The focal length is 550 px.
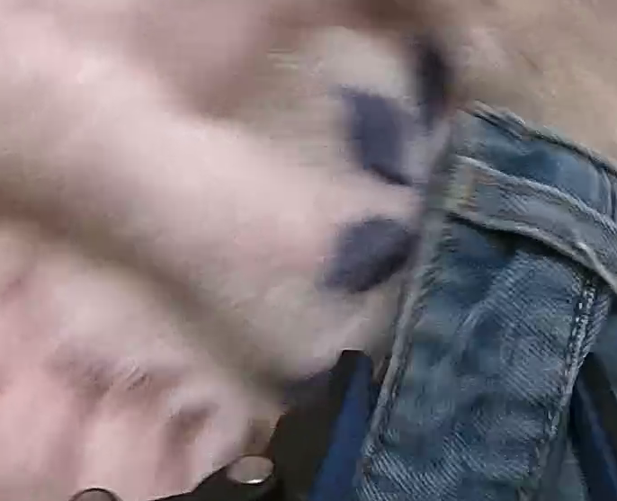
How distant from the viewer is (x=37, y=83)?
114 mm

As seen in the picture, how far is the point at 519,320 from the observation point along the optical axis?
0.10 metres

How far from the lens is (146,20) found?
0.383ft

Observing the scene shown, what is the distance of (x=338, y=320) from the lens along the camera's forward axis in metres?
0.12

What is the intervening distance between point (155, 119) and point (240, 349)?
0.176 ft

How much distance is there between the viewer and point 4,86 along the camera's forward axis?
113 mm

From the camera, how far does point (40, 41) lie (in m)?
0.11

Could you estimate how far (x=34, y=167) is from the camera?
4.56 inches

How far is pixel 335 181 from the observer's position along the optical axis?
0.12 meters

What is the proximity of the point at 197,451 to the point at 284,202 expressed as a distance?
0.203ft

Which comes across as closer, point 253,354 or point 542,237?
point 542,237

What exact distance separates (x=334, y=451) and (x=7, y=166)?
96 millimetres

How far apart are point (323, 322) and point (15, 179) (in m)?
0.08

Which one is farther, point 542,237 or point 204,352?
point 204,352

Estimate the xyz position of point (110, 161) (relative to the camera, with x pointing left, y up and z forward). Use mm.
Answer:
(45, 18, 116)

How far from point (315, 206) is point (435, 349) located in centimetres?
4.0

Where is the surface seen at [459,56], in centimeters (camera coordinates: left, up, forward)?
(-3.4, 4.6, 12.1)

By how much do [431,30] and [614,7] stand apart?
0.183 feet

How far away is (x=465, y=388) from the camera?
0.342 ft

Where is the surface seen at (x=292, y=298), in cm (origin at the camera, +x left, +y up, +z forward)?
(0.4, -1.0, 12.1)
